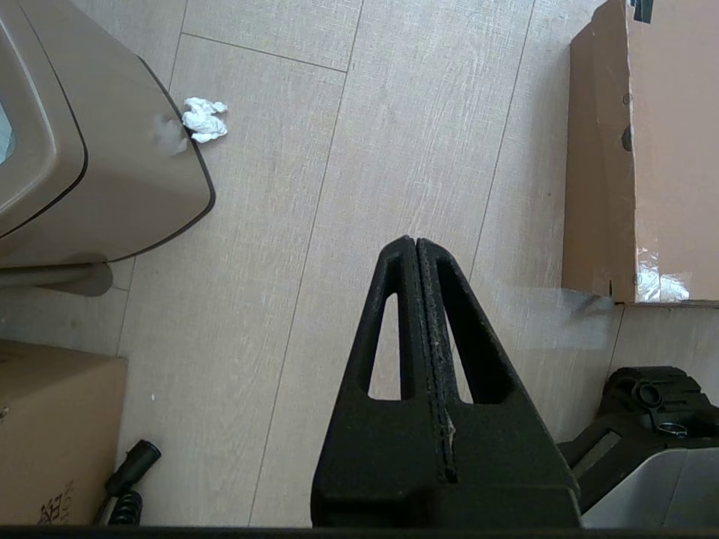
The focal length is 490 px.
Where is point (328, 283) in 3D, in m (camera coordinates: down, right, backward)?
(0.019, -0.042, -0.663)

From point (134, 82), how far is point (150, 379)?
38.9 cm

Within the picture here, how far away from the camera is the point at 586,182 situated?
0.587m

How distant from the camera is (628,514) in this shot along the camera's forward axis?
395mm

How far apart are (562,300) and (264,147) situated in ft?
1.500

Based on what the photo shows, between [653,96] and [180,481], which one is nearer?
[653,96]

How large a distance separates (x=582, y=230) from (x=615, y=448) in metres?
0.270

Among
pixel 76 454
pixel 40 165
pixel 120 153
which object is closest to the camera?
pixel 40 165

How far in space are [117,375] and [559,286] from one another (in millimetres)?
613

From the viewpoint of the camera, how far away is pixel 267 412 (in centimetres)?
67.1

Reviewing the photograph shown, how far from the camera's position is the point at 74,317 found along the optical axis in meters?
0.681

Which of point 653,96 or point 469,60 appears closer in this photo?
point 653,96

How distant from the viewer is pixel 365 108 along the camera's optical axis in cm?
65.5

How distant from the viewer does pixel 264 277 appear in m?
0.666

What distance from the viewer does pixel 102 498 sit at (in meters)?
0.657

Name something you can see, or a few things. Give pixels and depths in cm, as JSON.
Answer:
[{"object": "bin", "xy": [42, 165], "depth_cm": 32.4}, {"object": "crumpled tissue", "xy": [203, 120], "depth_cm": 63.7}]

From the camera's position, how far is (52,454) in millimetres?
538

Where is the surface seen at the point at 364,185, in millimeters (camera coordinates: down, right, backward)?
(-114, 7, -659)
